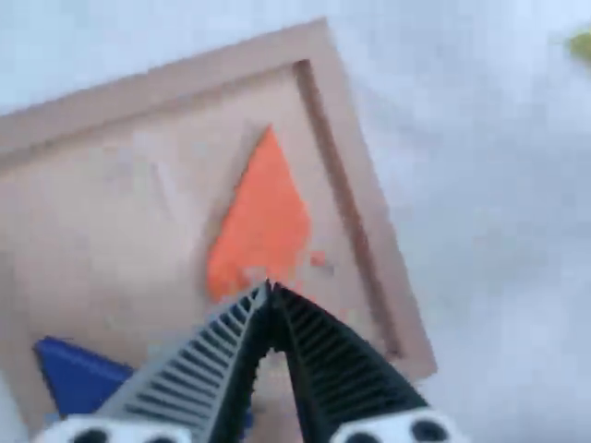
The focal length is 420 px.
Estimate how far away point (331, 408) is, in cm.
8.2
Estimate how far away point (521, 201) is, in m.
0.154
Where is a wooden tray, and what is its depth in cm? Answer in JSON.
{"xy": [120, 171], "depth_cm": 12.9}
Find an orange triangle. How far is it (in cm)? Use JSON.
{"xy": [265, 226], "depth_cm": 13.7}
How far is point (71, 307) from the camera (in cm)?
12.8
